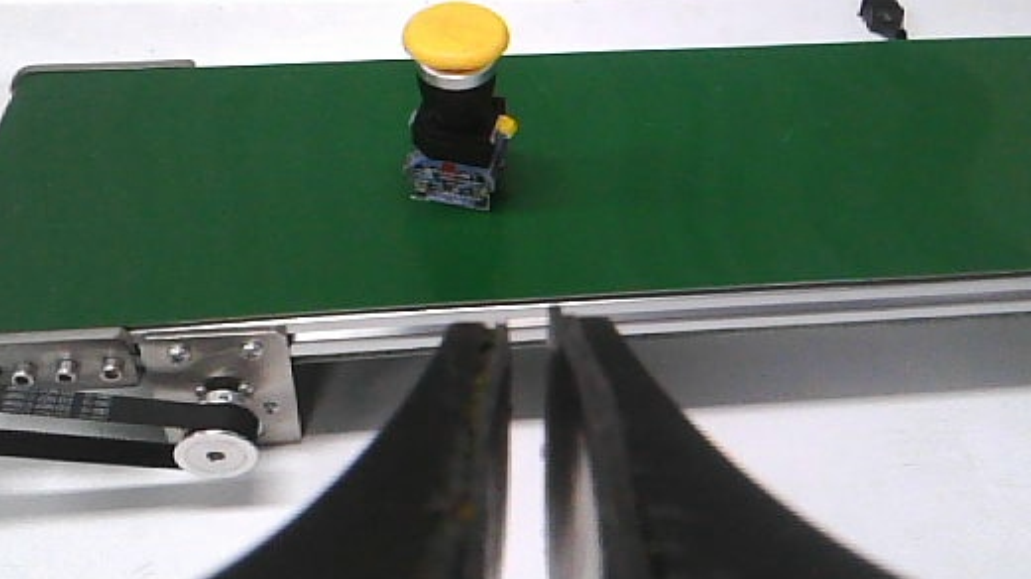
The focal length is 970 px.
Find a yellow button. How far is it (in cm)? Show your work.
Pixel: (451, 38)
Edge pixels: (403, 37), (508, 37)
Size in the image = 508 - 403 = 105 px
True size ~ 3.7 cm
Depth = focal length * true size / size in the image = 970 * 3.7 / 105 = 34.2 cm
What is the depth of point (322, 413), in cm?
39.1
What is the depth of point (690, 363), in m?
0.414
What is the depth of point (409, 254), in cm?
36.2
